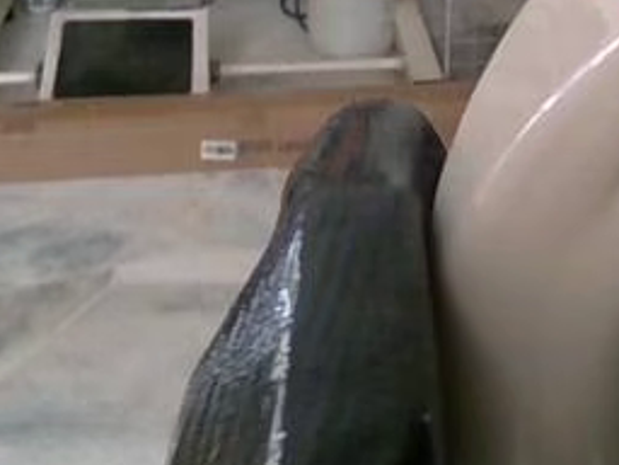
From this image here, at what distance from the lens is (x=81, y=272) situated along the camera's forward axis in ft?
4.048

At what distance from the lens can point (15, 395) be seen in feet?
3.554

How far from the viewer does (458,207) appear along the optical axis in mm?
70

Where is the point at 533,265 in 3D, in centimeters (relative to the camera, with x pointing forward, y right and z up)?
(6.6, 1.5, -0.2)

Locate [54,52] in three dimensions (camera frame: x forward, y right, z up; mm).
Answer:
(1495, -375, 271)

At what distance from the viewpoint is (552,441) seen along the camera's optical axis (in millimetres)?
74

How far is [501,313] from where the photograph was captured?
6.9 cm

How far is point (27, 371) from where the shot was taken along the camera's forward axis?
111.0 cm

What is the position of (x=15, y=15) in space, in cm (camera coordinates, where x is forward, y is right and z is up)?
(173.7, -50.1, 37.7)

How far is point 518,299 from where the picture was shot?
0.068 m

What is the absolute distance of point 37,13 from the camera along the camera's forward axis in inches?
68.76

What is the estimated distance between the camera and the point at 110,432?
103.8 centimetres
